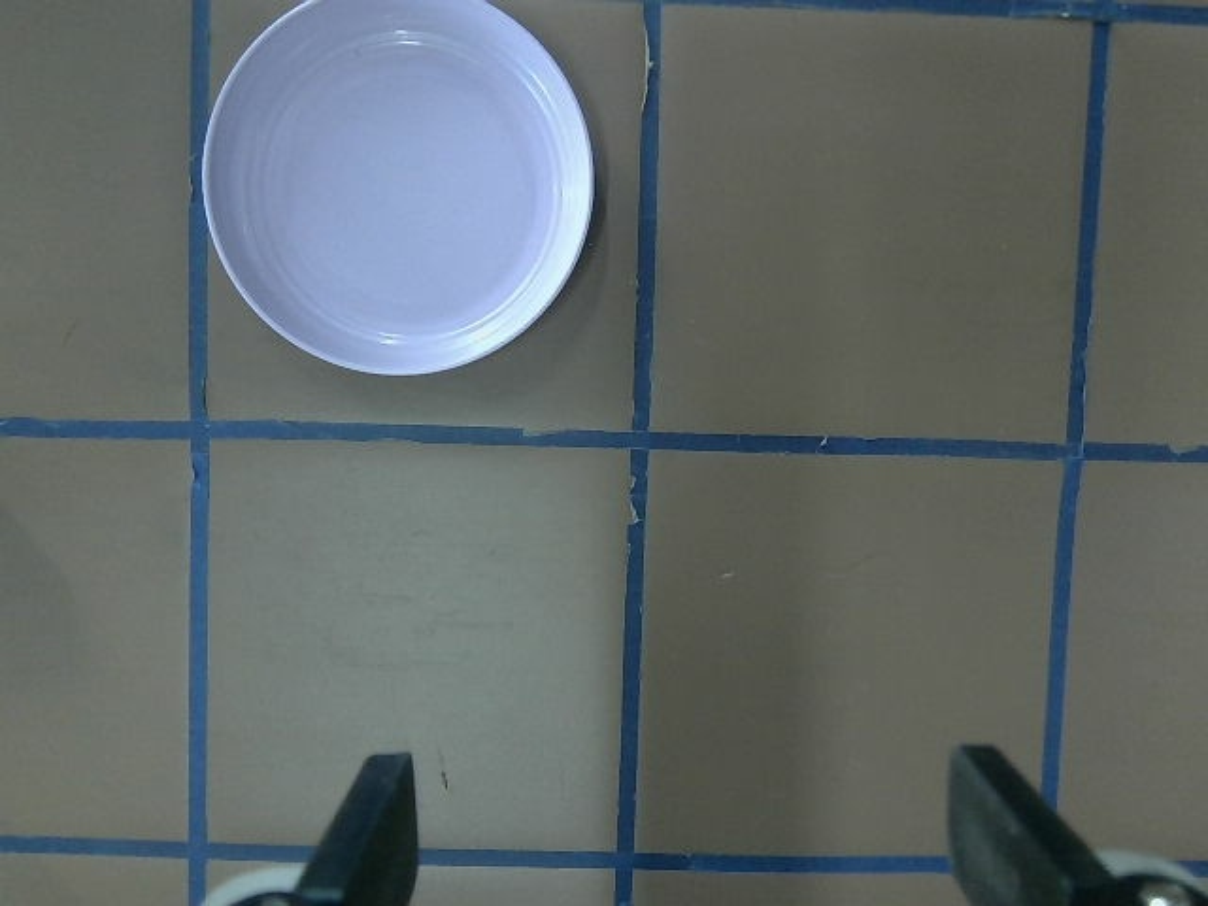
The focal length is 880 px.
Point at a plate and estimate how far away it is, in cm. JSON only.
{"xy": [397, 168], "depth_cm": 47.2}
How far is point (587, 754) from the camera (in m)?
0.496
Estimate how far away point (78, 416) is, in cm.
48.1
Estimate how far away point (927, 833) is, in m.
0.501
